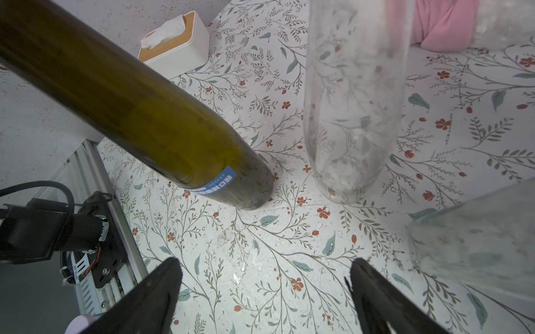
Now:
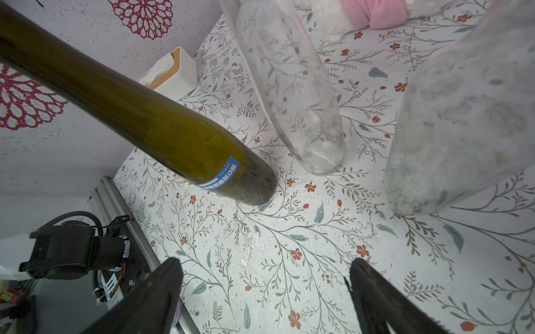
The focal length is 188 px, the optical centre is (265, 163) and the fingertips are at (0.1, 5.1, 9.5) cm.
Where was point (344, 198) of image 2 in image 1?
[360, 234]
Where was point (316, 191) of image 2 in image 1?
[330, 218]
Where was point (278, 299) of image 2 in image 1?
[270, 329]
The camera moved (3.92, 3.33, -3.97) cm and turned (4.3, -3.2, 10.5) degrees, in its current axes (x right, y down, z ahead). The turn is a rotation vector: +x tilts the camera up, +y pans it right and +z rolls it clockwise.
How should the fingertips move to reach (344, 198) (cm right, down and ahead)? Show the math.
Match in image 1: (360, 234)
Lens distortion: small
Without the rotation = (360, 234) rotated by (-4.3, 3.2, -10.5) degrees = (390, 232)
Parallax in x = 390 - 344 = 46 px
Pixels from centre = 390 - 265 = 125 px
Depth = (focal length * move right - pixels from centre * move ahead) / parallax = (188 * 3.92 - 125 * (-3.97)) / 46 = (736.96 - (-496.25)) / 46 = 1233.21 / 46 = 26.8 cm
Right of the camera: about 11.3 cm
Down from the camera: about 4.6 cm
From the fingertips = (right, down, depth) - fingertips = (11.3, 4.6, 26.8) - (0.1, 5.1, 9.5) = (11.2, -0.5, 17.3) cm
Between the fingers? no
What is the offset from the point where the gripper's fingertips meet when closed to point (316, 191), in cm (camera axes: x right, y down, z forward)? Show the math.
Match in image 1: (330, 218)
Lens distortion: small
Without the rotation = (330, 218) rotated by (-4.3, 3.2, -10.5) degrees = (354, 221)
Parallax in x = 354 - 316 = 38 px
Pixels from centre = 354 - 265 = 89 px
Depth = (focal length * move right - pixels from centre * move ahead) / parallax = (188 * 3.92 - 89 * (-3.97)) / 38 = (736.96 - (-353.33)) / 38 = 1090.29 / 38 = 28.7 cm
Right of the camera: about 8.0 cm
Down from the camera: about 4.0 cm
From the fingertips = (right, down, depth) - fingertips = (8.0, 4.0, 28.7) - (0.1, 5.1, 9.5) = (7.9, -1.1, 19.2) cm
Between the fingers? no
